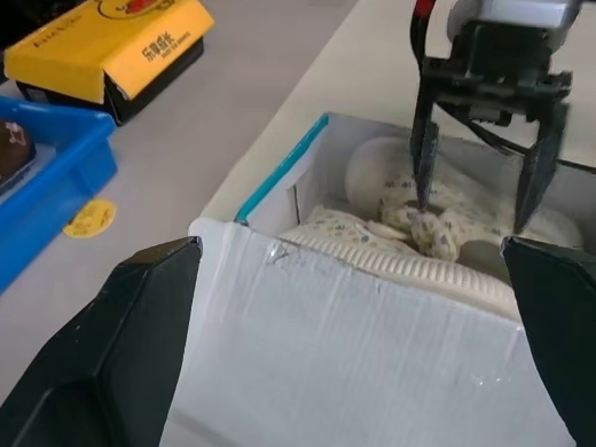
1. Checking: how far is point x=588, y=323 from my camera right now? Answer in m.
Looks like 0.070 m.
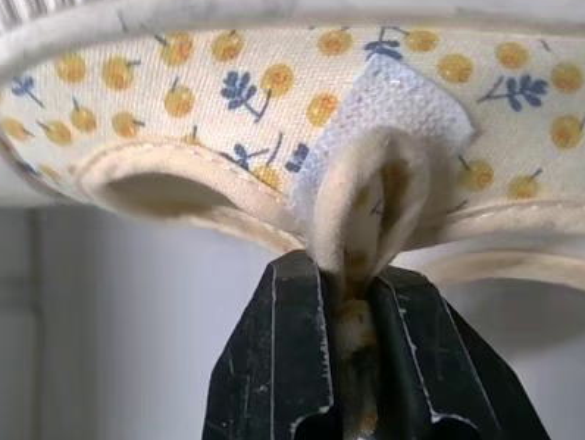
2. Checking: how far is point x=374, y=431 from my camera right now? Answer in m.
Looks like 0.080 m.
